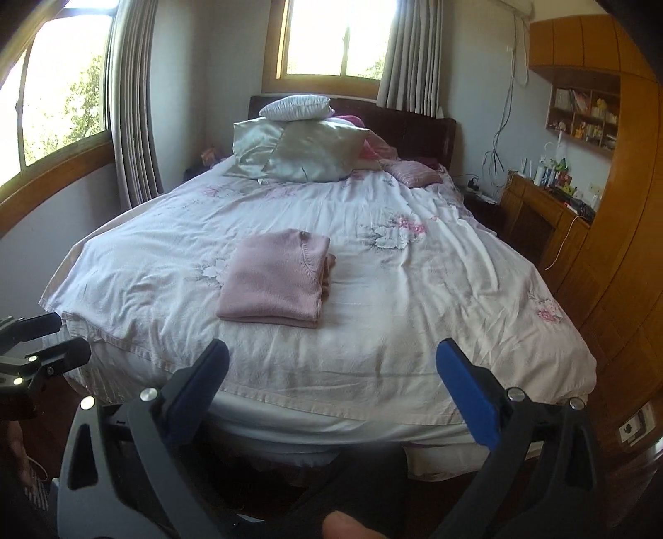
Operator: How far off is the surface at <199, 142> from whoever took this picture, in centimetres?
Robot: 199.4 centimetres
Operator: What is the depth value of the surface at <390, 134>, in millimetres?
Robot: 1883 millimetres
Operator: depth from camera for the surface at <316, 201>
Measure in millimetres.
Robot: 954 millimetres
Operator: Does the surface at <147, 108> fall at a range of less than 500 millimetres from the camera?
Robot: no
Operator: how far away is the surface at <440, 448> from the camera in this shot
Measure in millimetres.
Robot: 404 millimetres
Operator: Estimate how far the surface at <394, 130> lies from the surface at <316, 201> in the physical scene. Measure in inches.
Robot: 55.4 inches
